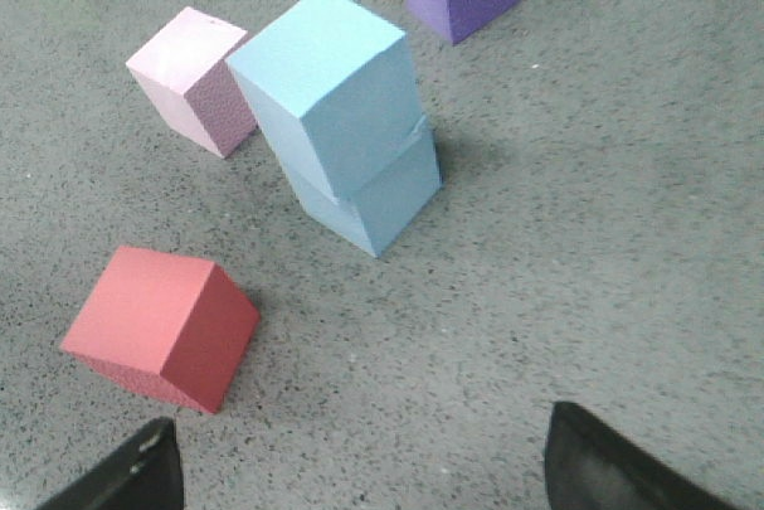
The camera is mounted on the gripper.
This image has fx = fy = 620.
[INFO] the purple cube at (466, 22) distance from lens: 418 mm.
[INFO] depth reading for the pebbled blue block at (326, 76): 263 mm.
[INFO] the purple cube at (466, 22) left/right of gripper: Right.
[INFO] the pebbled blue block at (326, 76) left/right of gripper: Left.
